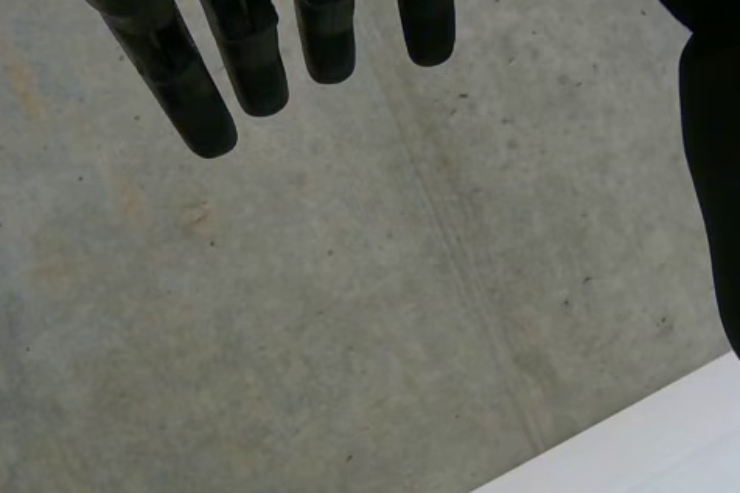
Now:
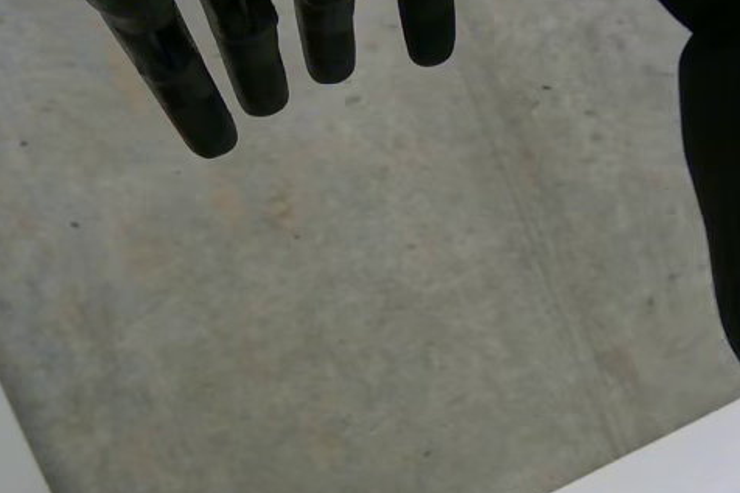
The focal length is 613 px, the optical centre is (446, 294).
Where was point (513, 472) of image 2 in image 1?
[435, 472]
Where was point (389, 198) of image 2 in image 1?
[307, 204]
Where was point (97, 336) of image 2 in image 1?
[1, 348]
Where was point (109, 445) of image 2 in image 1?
[17, 460]
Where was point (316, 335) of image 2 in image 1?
[234, 342]
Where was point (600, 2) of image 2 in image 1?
[515, 12]
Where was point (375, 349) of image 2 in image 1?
[295, 354]
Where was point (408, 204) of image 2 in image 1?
[326, 210]
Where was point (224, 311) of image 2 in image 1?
[138, 320]
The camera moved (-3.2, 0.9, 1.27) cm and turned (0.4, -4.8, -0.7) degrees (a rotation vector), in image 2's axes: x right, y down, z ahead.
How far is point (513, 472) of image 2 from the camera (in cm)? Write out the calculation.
Match in image 1: (435, 472)
Lens distortion: small
With the camera's turn undone = (435, 472) rotated by (-0.4, 4.8, 0.7) degrees = (484, 477)
Parallax in x = 484 - 513 = -29 px
Pixels from centre = 484 - 446 = 38 px
Depth = (focal length * move right - pixels from centre * move ahead) / parallax = (613 * (-3.2) - 38 * 1.27) / (-29) = (-1961.6 - 48.26) / (-29) = -2009.86 / (-29) = 69.3 cm
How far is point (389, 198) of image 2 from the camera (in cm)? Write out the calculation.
Match in image 1: (307, 204)
Lens distortion: small
With the camera's turn undone = (307, 204) rotated by (-0.4, 4.8, 0.7) degrees = (361, 208)
Parallax in x = 361 - 389 = -28 px
Pixels from centre = 361 - 446 = -85 px
Depth = (focal length * move right - pixels from centre * move ahead) / parallax = (613 * (-3.2) - (-85) * 1.27) / (-28) = (-1961.6 - (-107.95)) / (-28) = -1853.65 / (-28) = 66.2 cm
